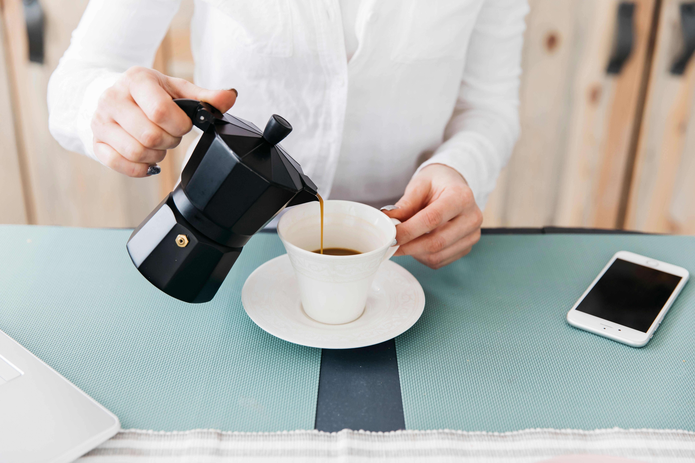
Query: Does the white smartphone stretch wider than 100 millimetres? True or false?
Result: false
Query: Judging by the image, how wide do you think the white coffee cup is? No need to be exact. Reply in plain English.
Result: Width-wise, the white coffee cup comes in at 98 millimetres.
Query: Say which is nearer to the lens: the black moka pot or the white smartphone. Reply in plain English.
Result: Between the white smartphone and the black moka pot, the nearer to the camera turns out to be the black moka pot.
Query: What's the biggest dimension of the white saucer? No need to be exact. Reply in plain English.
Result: The length of the white saucer is about 147 millimetres.
